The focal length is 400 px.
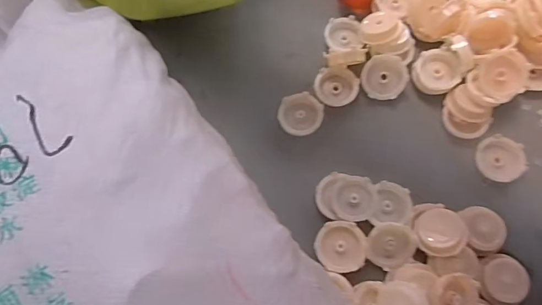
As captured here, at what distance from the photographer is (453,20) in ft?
1.725

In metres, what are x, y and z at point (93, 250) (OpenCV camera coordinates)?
(-0.112, 0.062, 0.250)

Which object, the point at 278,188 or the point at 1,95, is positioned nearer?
the point at 1,95

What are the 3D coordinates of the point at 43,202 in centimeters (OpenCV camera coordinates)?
(-15.0, 3.3, 26.1)

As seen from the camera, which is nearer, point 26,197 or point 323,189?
point 26,197

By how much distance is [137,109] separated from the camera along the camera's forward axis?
0.332m

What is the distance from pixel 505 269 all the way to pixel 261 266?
31.8 centimetres

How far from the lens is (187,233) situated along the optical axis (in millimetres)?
283

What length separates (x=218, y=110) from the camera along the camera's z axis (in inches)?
23.41

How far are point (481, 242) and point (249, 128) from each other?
1.115ft

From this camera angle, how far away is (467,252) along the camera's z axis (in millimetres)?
458

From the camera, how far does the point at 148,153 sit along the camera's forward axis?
311mm

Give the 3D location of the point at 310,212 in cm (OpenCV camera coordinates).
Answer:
(4.9, 7.5, 49.0)

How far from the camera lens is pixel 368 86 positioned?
0.540 metres

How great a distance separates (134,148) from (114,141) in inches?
0.60

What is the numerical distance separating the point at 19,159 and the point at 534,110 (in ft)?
1.926

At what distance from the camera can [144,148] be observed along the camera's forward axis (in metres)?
0.311

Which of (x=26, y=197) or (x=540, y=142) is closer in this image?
(x=26, y=197)

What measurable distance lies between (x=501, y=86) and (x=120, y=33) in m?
0.452

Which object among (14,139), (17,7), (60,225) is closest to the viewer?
(60,225)

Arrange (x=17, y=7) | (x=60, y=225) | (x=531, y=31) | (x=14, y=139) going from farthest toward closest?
(x=531, y=31)
(x=17, y=7)
(x=14, y=139)
(x=60, y=225)

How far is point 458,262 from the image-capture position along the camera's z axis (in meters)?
0.463

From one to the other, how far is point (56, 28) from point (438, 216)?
454 mm
